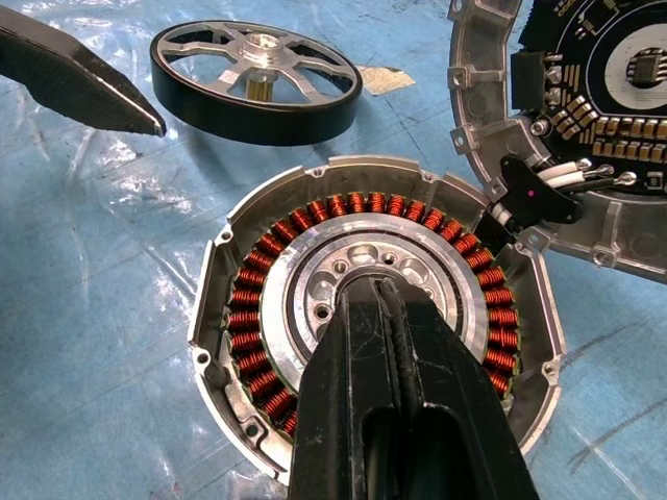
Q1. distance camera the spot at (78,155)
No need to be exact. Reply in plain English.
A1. Around 7 inches.

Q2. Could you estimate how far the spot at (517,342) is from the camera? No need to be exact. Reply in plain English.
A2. Maybe 4 inches.

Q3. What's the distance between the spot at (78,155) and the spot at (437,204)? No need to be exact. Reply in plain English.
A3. ~6 inches

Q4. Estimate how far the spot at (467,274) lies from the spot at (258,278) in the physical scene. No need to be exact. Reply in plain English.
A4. Best guess: 2 inches.

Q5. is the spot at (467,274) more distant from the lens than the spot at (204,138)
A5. No

